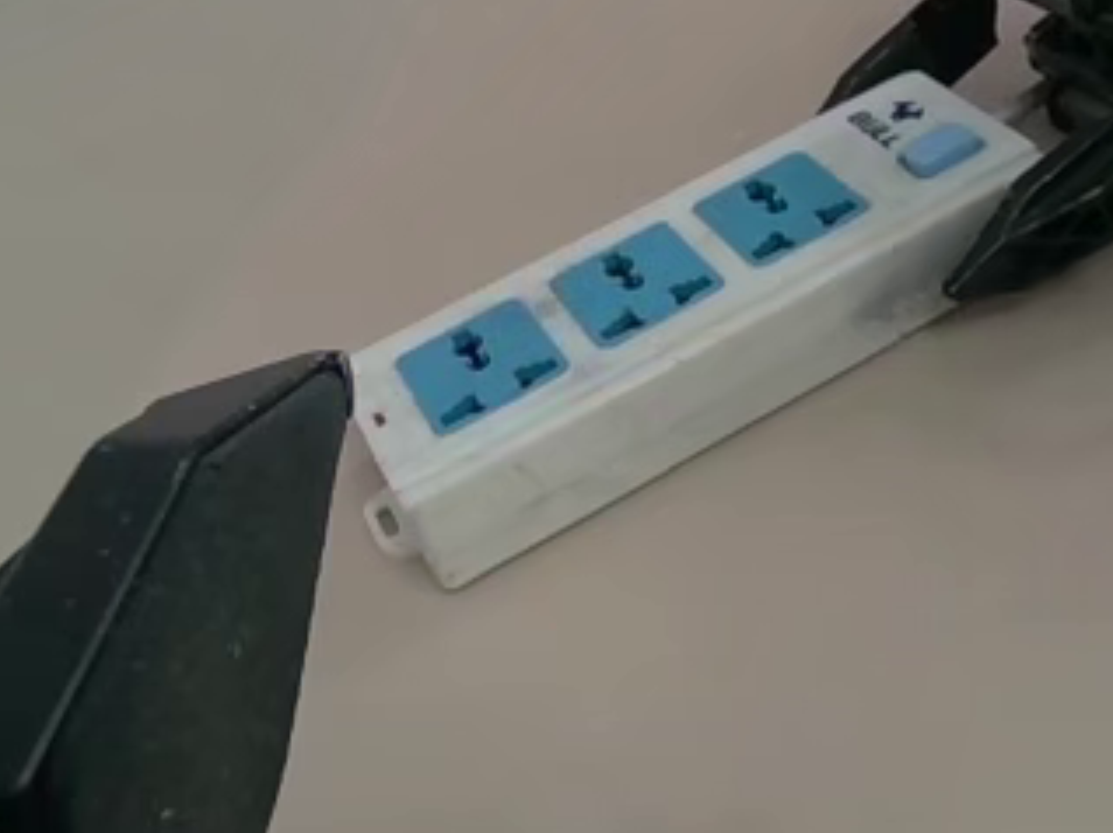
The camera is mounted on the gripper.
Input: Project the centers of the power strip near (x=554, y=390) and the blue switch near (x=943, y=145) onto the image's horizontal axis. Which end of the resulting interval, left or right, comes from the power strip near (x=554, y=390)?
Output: left
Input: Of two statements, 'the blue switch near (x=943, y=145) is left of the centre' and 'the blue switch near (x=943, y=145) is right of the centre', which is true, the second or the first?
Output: the second
